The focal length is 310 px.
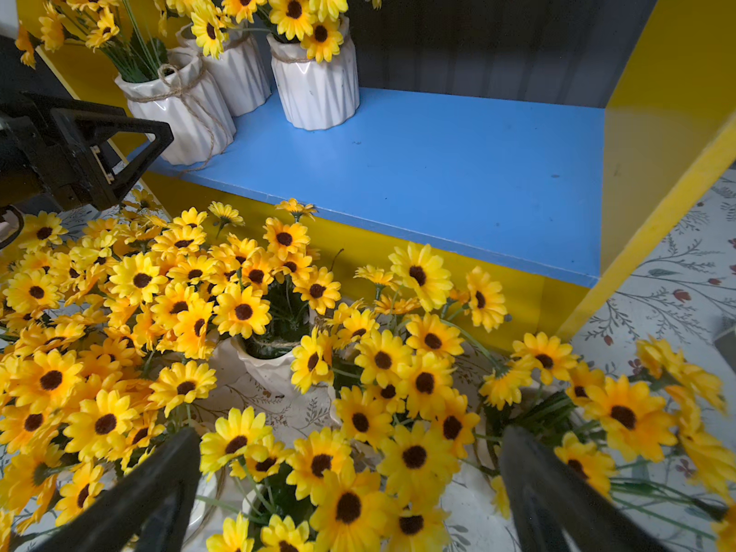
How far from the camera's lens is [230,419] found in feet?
0.563

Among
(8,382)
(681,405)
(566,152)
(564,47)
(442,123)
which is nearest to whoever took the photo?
(681,405)

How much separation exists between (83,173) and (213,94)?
0.157 m

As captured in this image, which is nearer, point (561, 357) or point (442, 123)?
point (561, 357)

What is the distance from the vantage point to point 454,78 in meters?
0.524

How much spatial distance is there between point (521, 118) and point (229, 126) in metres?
0.319

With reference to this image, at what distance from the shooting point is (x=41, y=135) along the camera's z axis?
0.733ft

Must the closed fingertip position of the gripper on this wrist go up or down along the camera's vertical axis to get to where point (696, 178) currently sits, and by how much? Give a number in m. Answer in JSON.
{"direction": "up", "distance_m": 0.090}

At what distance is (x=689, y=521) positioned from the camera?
251 mm

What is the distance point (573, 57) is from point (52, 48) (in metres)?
0.607

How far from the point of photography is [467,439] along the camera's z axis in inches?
6.35

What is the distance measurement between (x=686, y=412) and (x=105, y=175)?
0.408 m

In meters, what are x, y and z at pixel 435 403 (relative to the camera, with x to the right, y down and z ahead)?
(0.037, 0.067, 0.177)

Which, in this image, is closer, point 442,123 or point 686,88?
point 686,88

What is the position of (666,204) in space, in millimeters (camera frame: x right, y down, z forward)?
(148, -33, 160)

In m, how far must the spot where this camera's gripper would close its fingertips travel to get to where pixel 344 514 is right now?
0.076

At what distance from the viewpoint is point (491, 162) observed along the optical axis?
0.939 ft

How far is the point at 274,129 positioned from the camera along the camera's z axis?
361mm

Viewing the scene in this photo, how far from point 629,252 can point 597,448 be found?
4.10 inches

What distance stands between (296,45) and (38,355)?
0.310 m

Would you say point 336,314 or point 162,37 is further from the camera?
point 162,37

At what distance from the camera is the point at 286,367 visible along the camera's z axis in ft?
0.903

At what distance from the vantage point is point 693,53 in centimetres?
16.6

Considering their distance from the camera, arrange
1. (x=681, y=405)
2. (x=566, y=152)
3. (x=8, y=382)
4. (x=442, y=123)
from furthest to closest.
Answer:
(x=442, y=123) > (x=566, y=152) > (x=8, y=382) > (x=681, y=405)

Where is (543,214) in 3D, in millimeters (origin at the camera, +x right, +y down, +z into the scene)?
(136, -45, 246)

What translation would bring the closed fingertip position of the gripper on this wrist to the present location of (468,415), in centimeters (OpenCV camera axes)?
(5.6, 1.9, 7.1)

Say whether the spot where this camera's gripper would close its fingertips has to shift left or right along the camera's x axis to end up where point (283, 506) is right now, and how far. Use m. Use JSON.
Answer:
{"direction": "left", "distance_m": 0.050}
